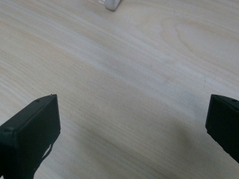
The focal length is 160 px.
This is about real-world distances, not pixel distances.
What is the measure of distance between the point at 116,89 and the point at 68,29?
0.074 meters

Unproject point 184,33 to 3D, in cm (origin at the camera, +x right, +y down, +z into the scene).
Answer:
(5.6, -4.9, 14.0)

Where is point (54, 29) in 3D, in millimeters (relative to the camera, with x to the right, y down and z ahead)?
(-59, -55, 148)

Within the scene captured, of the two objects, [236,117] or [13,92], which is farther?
[13,92]

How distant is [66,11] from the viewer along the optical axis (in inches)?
6.08

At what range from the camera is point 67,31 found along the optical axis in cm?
14.7

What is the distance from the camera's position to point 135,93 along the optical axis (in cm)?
12.4

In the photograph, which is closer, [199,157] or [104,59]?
[199,157]

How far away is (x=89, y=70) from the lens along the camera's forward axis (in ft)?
0.434

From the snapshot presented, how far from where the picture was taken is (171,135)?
0.113 metres

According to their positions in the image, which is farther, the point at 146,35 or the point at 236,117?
the point at 146,35

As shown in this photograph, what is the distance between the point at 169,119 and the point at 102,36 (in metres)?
0.089

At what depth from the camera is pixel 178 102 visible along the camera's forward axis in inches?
4.73

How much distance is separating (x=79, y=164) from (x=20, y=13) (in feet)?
0.493

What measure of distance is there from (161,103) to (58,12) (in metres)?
0.129

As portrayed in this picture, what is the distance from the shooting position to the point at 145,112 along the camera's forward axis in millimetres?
119

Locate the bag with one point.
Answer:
[112,4]

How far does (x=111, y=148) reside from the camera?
0.112 metres
